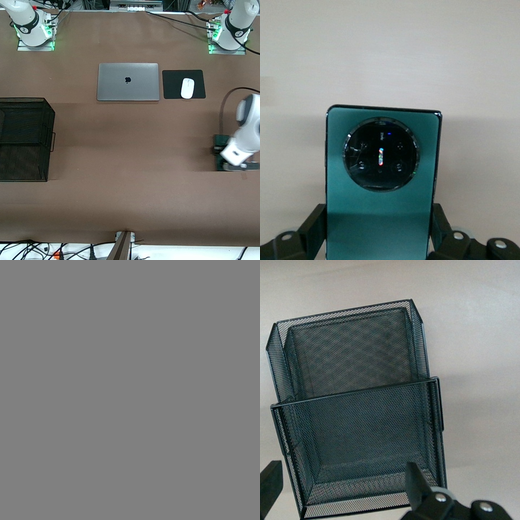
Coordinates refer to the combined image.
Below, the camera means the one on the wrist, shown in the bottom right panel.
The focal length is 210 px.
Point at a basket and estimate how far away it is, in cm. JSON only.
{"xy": [358, 422], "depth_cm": 46.2}
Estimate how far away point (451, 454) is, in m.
0.481
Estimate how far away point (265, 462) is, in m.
0.490
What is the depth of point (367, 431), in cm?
46.4
